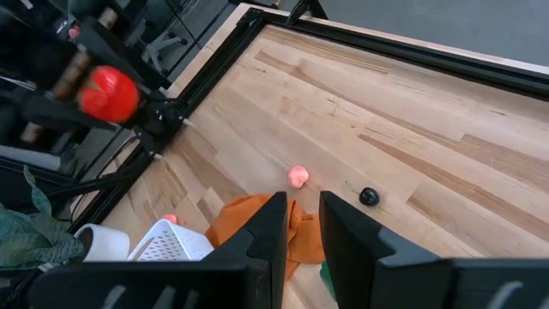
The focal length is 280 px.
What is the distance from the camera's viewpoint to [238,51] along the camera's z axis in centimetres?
68.3

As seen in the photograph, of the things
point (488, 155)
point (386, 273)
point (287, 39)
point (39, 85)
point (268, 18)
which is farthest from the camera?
point (268, 18)

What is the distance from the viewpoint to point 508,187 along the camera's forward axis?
11.67 inches

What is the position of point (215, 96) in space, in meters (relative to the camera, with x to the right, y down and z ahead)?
(-0.153, -0.138, 0.661)

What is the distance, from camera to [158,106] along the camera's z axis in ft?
2.159

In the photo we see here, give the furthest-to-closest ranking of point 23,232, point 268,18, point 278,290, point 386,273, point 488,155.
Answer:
1. point 268,18
2. point 23,232
3. point 488,155
4. point 278,290
5. point 386,273

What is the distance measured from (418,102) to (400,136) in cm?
5.7

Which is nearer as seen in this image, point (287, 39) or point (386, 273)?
point (386, 273)

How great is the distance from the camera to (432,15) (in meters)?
1.515

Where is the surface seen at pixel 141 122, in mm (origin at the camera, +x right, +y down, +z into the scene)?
(-319, -74, 638)

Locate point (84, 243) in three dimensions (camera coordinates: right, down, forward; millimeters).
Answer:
(-381, 173, 535)

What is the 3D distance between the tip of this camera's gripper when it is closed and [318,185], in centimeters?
30.9

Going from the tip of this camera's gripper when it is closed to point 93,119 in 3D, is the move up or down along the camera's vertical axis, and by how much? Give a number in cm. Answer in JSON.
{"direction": "up", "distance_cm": 5.4}

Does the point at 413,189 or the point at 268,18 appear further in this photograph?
the point at 268,18

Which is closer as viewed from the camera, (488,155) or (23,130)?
(23,130)

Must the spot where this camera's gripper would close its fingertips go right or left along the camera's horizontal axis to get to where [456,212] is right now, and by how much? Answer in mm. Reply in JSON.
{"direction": "right", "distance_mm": 188}

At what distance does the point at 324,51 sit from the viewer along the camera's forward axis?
53.7cm

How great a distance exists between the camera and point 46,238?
46.0cm

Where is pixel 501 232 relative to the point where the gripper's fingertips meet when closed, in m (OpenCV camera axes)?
(0.217, 0.061, 0.173)

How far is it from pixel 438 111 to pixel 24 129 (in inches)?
18.94

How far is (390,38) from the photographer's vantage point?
452 mm

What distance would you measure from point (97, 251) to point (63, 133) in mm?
319

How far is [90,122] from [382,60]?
421 millimetres

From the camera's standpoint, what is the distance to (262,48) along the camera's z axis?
2.139 feet

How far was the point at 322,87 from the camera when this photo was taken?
1.630 ft

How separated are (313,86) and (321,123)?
88 millimetres

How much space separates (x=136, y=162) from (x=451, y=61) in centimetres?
66.6
